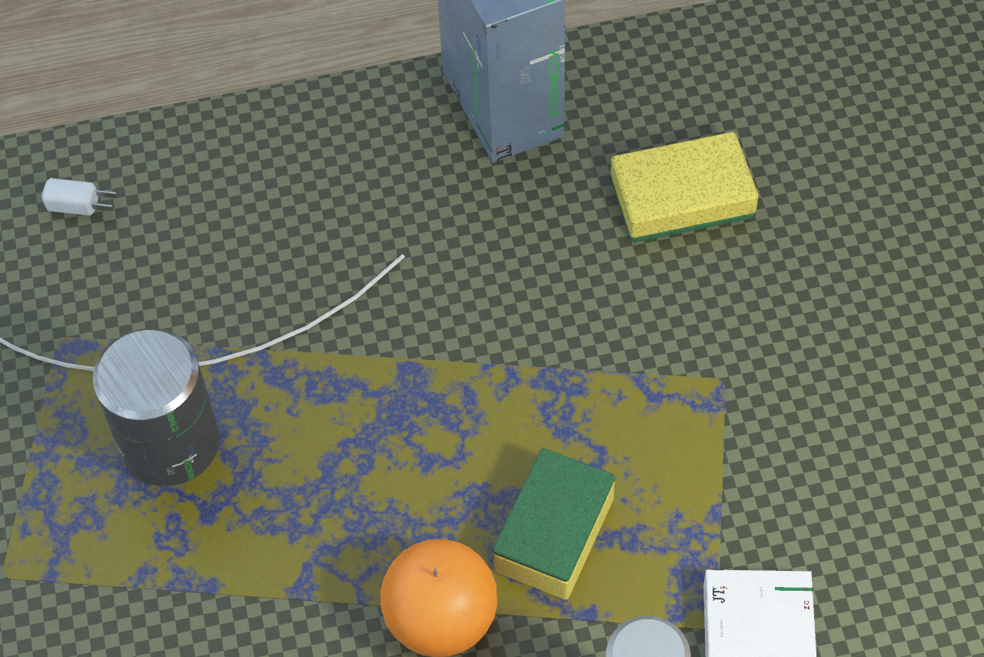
which is nearer, the charger near <74, 197> or the can near <157, 406> Answer: the can
Does the gap between the lens and the sponge near <683, 187> exceed 4 metres? (yes/no) Answer: no
Need the closer of pixel <430, 48> and pixel <583, 484> to the camera. Answer: pixel <583, 484>
Need depth of pixel <549, 35> from the camera. Answer: approximately 1.49 metres
For this image, determine the depth of pixel <822, 574>. Answer: approximately 1.40 metres
Kindly provide the distance between the can near <157, 406> and the sponge near <683, 187>. Answer: approximately 0.45 metres
